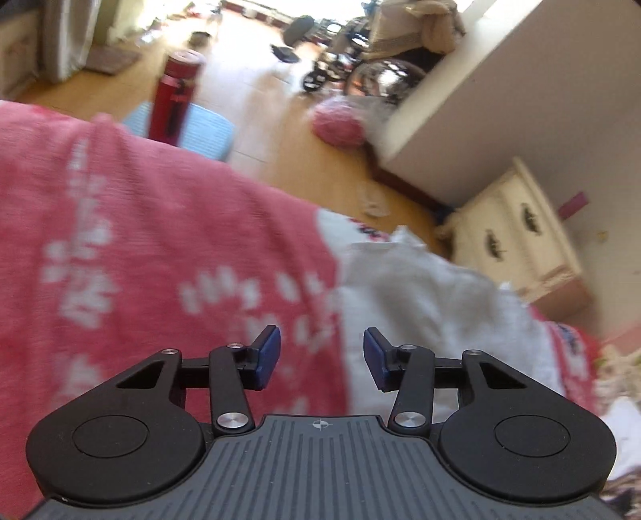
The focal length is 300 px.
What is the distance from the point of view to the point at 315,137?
1.27 meters

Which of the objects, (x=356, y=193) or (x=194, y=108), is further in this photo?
(x=356, y=193)

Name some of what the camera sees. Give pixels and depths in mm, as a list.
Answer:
- cream dresser (517, 240): 929 mm
- white garment (432, 304): 251 mm
- wheelchair (373, 75): 1596 mm
- light blue stool (199, 132): 559 mm
- pink blanket (160, 255): 170 mm
- red bottle (174, 100): 392 mm

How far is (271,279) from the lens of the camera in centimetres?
20.6

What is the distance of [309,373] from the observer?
0.19 metres

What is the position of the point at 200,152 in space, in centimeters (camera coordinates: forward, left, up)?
(53.6, 24.2, 22.4)

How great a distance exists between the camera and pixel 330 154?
1.25 meters

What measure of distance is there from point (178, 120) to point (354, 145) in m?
1.00

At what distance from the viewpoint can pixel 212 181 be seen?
0.22 m

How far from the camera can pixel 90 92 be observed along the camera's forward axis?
75.3 cm

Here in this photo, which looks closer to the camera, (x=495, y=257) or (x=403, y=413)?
(x=403, y=413)

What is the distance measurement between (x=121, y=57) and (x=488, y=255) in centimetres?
180.9

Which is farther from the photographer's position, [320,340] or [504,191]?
[504,191]

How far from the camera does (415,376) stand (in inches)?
3.19

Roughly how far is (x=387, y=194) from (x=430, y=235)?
280mm

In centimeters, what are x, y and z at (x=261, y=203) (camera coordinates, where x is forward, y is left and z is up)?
(23.7, 4.9, 5.0)

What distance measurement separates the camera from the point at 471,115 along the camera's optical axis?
39.55 inches

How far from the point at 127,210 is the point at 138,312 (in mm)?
73
